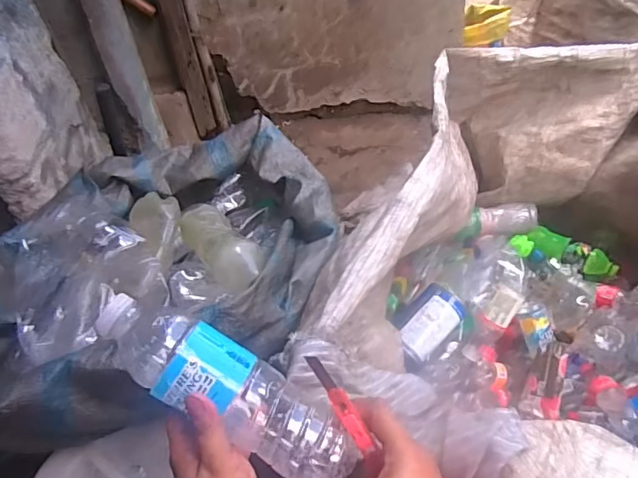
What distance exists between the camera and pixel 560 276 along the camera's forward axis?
3.971 ft

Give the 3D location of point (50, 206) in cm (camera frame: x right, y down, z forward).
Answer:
(-49.8, -6.0, 96.4)

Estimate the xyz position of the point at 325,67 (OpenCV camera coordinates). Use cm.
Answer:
(3.1, -75.4, 229.2)

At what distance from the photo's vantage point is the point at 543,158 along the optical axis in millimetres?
1237

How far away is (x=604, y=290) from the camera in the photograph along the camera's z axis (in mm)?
1178

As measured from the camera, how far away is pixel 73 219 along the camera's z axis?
2.877ft

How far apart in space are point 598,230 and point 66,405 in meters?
1.26

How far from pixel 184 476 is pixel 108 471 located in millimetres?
454

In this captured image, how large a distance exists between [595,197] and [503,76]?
368mm

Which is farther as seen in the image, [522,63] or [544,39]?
[544,39]

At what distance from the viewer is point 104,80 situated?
3.906 ft

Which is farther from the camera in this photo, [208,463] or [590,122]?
[590,122]

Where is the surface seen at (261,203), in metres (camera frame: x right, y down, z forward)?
(-0.125, -0.078, 1.135)

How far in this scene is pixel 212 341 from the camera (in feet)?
1.23

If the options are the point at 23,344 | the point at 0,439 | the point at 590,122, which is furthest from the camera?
the point at 590,122

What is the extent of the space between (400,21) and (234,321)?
2.02 meters

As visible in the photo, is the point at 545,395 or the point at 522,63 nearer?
the point at 545,395

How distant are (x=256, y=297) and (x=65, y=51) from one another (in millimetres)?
839

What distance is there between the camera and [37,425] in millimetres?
648

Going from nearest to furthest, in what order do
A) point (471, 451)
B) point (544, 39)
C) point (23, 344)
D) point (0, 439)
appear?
point (471, 451) < point (0, 439) < point (23, 344) < point (544, 39)

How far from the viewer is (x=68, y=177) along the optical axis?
1041 millimetres

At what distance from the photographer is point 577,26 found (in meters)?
2.41

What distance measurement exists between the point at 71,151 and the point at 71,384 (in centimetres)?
63.9
